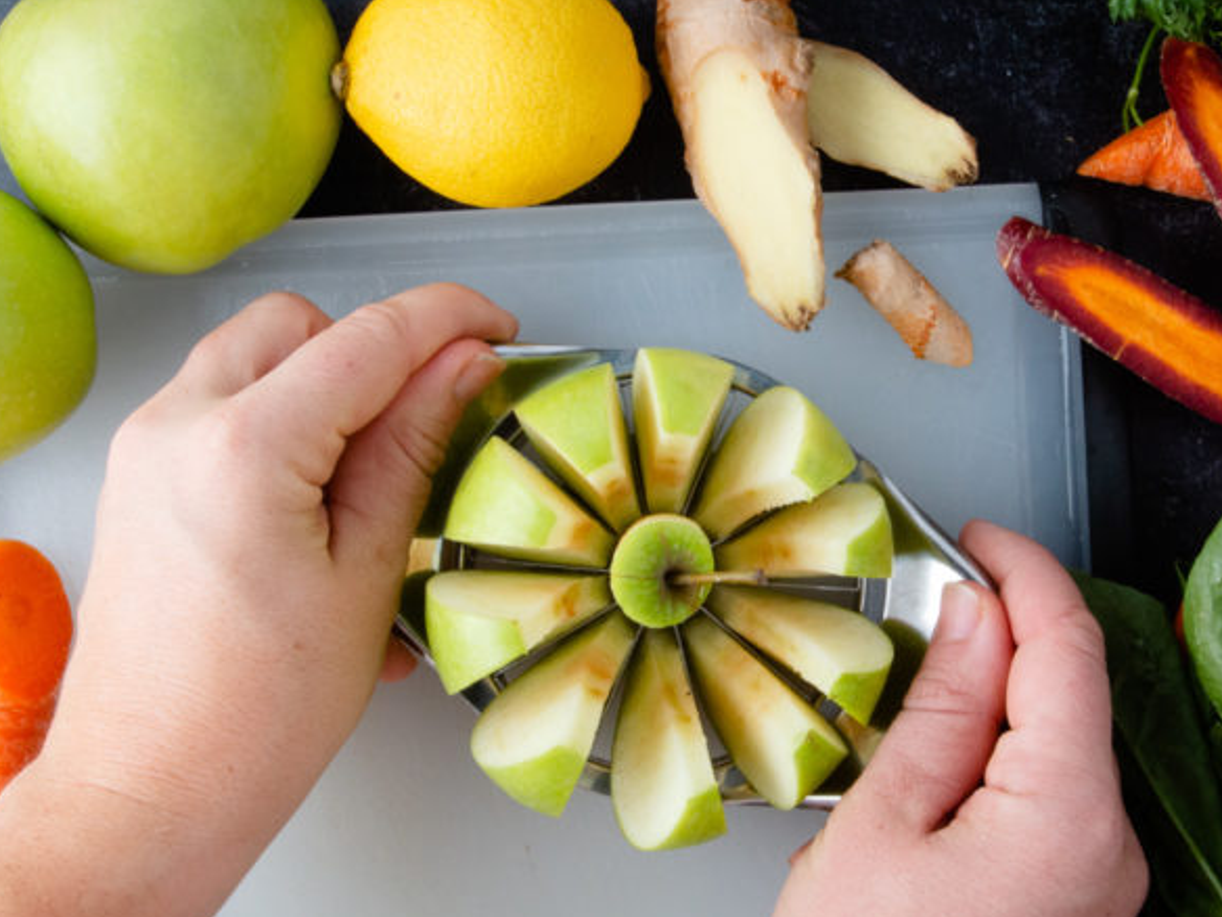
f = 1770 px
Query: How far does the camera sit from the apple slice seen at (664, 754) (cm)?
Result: 39.0 cm
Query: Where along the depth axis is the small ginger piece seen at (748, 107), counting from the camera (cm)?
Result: 41.6 cm
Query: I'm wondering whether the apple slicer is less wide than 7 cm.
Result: no
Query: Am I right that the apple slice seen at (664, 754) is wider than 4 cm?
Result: no
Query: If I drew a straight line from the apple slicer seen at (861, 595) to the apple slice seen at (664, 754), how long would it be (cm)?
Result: 6.2 cm
